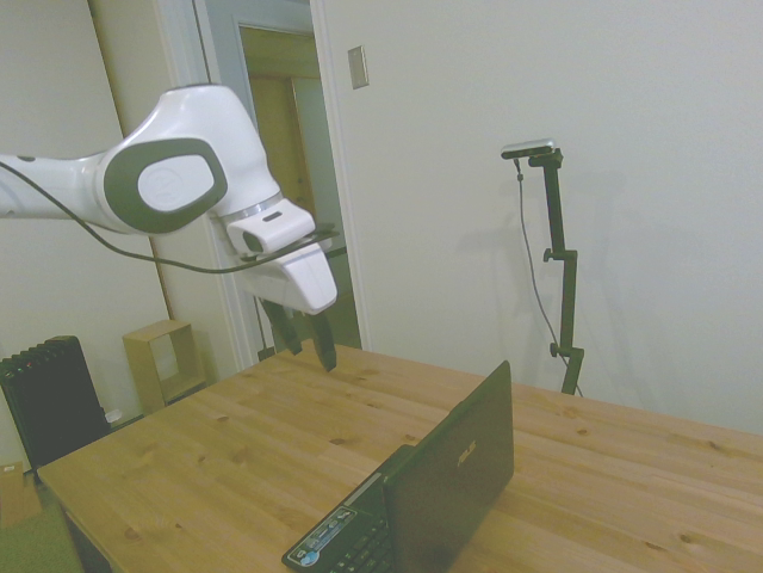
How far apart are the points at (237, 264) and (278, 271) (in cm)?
11.3
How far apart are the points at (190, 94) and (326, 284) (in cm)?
22.9
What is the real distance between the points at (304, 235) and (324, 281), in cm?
5.3
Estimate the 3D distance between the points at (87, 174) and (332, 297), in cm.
28.1
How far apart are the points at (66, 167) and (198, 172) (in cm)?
15.9
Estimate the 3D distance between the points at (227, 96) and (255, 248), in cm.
15.7
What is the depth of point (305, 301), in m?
0.508
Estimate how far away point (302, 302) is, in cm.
51.8
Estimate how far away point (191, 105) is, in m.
0.459
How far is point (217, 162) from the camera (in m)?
0.463
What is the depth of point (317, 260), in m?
0.500
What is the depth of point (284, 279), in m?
0.525
